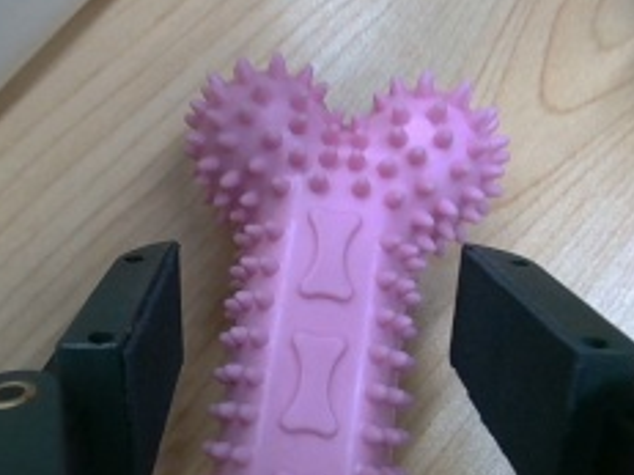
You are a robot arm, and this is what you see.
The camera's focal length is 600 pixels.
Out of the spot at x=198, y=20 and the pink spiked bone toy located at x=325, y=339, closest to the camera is the pink spiked bone toy located at x=325, y=339.
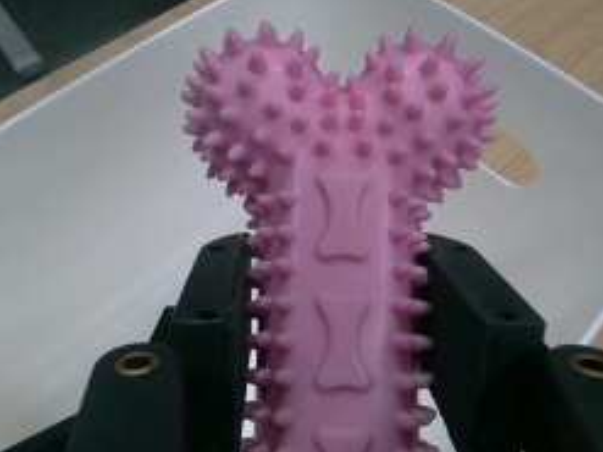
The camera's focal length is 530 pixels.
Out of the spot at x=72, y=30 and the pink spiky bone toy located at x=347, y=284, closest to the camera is the pink spiky bone toy located at x=347, y=284.
